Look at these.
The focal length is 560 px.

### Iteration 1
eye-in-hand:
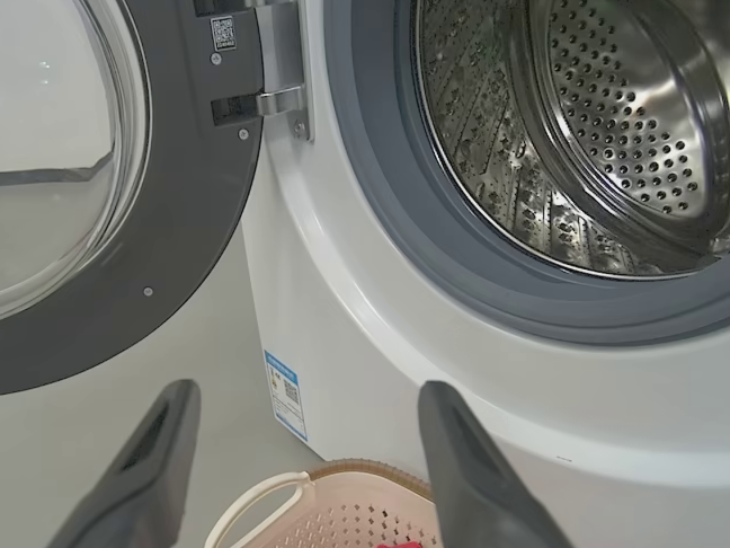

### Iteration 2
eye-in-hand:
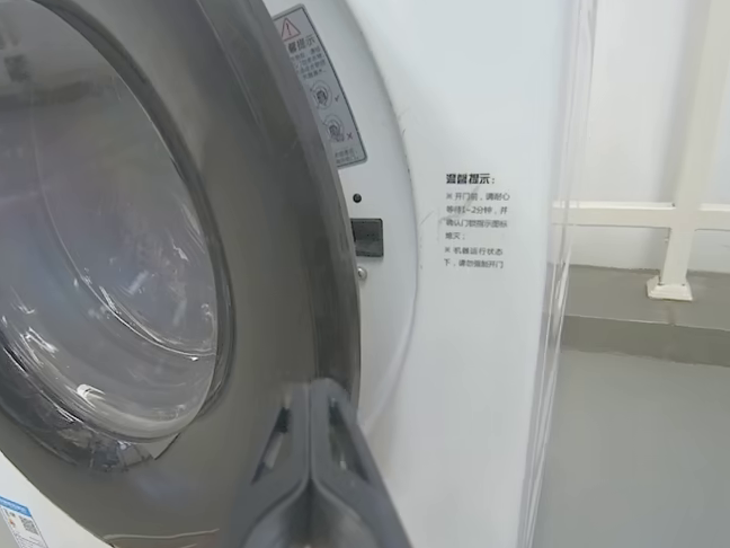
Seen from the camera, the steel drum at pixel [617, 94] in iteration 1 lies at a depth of 22 inches.
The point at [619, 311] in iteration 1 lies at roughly 12 inches from the camera.
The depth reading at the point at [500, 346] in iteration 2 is 11 inches.
